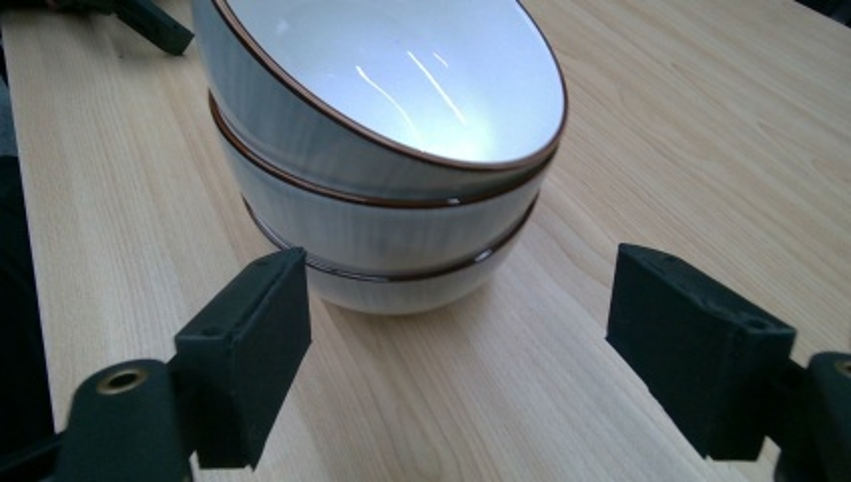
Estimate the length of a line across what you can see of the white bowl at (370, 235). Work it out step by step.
Real size: about 8.5 cm
Edge pixels: (238, 178), (508, 228)
Size in the image = sqrt((508 - 238)^2 + (228 - 178)^2) = 275 px
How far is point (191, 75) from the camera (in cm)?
28.8
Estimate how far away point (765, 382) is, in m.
0.067
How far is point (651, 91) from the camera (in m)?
0.304
